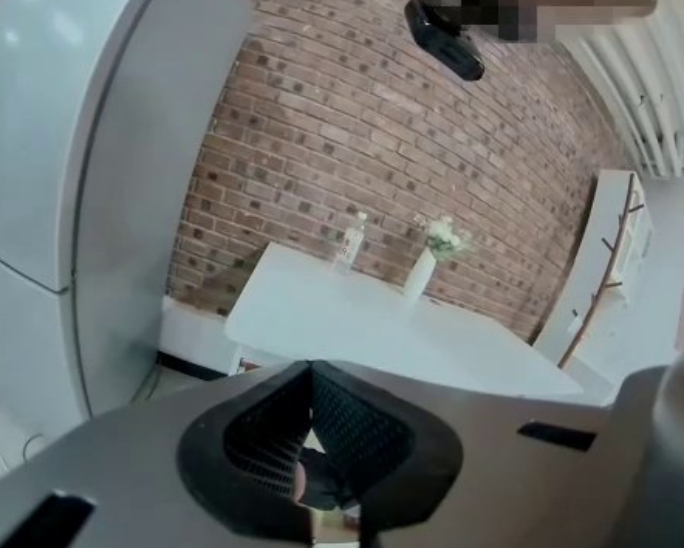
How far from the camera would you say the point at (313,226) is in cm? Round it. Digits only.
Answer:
85
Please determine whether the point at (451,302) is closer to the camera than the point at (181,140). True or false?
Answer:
false
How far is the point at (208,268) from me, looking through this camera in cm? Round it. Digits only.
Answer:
82
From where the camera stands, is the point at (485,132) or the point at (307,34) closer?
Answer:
point at (307,34)
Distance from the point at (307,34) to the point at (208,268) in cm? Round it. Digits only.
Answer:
98
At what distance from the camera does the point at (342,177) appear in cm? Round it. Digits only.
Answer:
81
